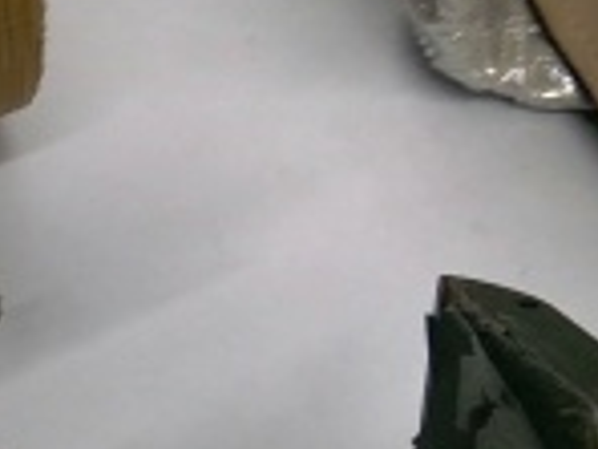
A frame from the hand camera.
Find the depth of the spot at pixel x=66, y=422. 122 millimetres.
Tell me the distance between the camera and the spot at pixel x=151, y=357. 131 millimetres.
Am I right that the spot at pixel x=474, y=273 is closer to the camera than the spot at pixel x=551, y=123, or not? Yes.
How far into the scene is the spot at pixel x=466, y=337, counting from the camera? 95 millimetres.
Camera-to-spot at pixel x=503, y=362 range? 90 millimetres.
distance from the spot at pixel x=66, y=422 to the spot at pixel x=151, y=357? 17 millimetres.
